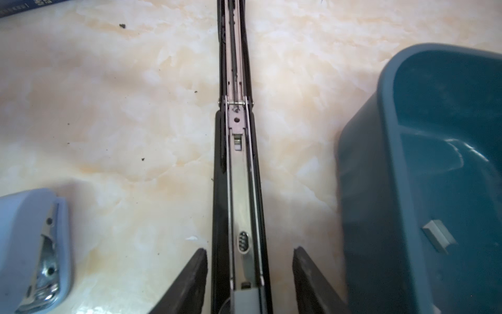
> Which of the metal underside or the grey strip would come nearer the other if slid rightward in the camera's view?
the metal underside
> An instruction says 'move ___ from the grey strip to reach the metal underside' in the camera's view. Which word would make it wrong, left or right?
right
